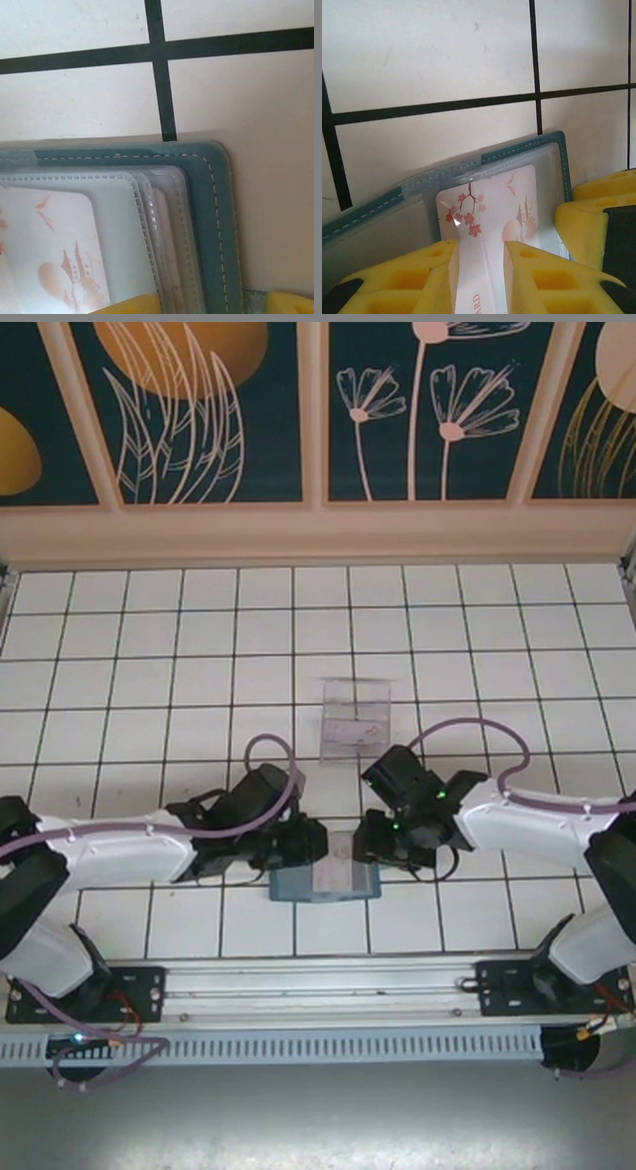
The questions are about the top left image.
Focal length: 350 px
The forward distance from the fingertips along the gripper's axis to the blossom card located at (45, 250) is 1.7 centimeters.
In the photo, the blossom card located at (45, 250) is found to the left of the gripper.
